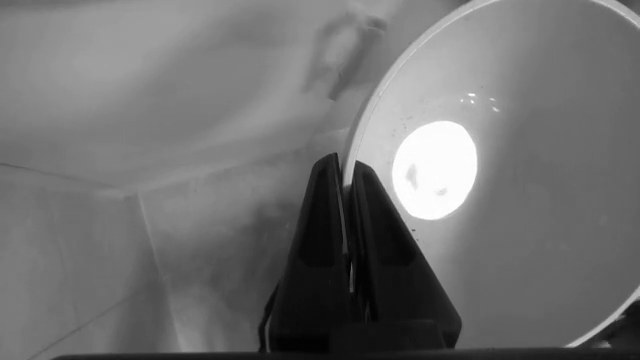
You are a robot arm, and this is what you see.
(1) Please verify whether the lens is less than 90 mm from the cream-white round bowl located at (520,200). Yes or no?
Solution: No.
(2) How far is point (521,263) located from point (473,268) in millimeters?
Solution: 23 mm.
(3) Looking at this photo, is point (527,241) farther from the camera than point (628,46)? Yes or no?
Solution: Yes.
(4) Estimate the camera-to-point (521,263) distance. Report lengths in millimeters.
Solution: 159 mm.
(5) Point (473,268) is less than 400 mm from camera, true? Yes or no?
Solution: Yes.
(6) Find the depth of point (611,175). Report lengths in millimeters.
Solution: 142 mm.
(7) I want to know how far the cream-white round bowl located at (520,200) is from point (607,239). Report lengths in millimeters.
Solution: 38 mm.
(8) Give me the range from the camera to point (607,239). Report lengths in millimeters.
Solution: 141 mm.
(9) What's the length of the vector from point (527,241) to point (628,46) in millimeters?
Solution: 92 mm.
